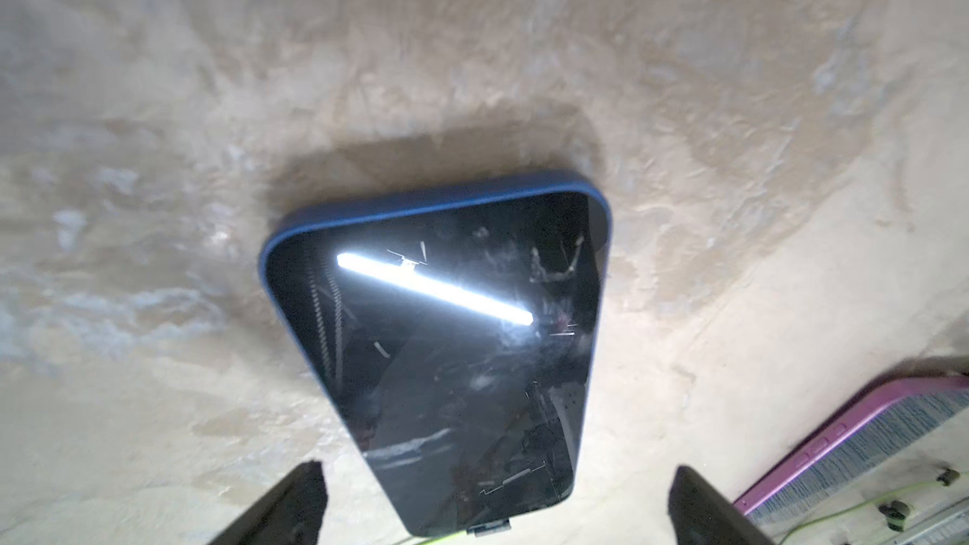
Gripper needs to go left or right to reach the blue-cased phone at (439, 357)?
Left
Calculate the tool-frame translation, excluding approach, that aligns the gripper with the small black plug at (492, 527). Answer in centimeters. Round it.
Left by 1 cm, down by 8 cm
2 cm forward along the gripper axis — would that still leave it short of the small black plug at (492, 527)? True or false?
True
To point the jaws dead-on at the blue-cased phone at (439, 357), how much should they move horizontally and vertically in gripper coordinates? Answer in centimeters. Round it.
Left by 2 cm, up by 3 cm
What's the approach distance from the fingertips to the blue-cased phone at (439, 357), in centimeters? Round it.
About 1 cm
